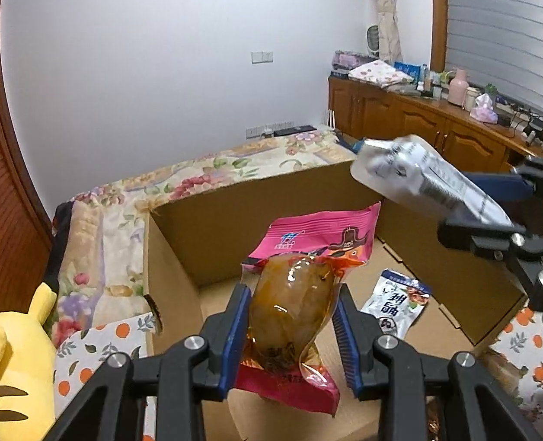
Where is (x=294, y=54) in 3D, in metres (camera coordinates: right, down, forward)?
(0.154, -1.281, 1.764)

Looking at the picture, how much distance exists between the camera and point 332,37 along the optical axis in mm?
1759

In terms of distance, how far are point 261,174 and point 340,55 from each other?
4.660ft

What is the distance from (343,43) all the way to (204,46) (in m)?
1.14

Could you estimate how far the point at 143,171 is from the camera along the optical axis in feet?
6.00

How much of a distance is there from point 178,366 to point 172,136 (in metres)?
1.97

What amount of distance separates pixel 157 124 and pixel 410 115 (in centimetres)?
168.2

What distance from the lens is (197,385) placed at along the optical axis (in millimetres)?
63

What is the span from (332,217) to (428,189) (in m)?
0.05

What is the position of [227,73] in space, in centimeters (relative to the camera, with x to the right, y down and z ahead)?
(-33.1, -104.7, 167.7)

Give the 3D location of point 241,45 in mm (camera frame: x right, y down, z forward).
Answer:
(-241, -1235, 1584)

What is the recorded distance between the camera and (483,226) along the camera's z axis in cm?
10.2

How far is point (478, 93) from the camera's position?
3.351 ft

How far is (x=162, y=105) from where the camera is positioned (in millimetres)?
1622

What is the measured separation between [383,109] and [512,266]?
1777 mm

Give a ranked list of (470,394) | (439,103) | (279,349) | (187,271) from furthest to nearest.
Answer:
1. (439,103)
2. (187,271)
3. (279,349)
4. (470,394)

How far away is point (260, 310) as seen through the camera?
107 mm

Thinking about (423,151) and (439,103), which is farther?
(439,103)

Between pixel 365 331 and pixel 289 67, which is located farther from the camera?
pixel 289 67

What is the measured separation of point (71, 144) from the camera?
1443 millimetres

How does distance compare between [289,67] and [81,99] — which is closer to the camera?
[81,99]

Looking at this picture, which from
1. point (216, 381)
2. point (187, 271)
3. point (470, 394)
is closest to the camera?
point (470, 394)

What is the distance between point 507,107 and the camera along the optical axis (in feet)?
3.26
